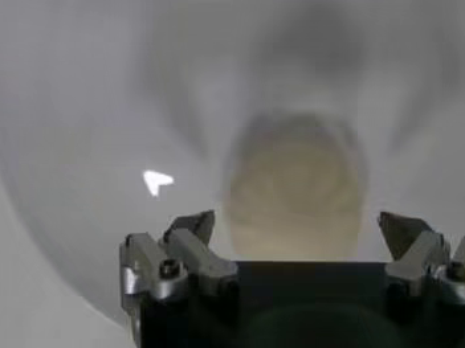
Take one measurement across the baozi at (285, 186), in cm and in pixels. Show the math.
Real span ≈ 8.5 cm
Edge pixels: (229, 186), (364, 186)
Span in the image = 364 - 229 = 135 px
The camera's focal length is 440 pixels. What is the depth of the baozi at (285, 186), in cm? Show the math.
Depth = focal length * real span / span in the image = 440 * 8.5 / 135 = 27.7 cm
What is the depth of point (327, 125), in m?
0.271
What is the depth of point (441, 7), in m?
0.268
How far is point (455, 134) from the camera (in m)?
0.279
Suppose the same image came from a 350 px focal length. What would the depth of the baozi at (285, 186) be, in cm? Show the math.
Depth = focal length * real span / span in the image = 350 * 8.5 / 135 = 22.0 cm
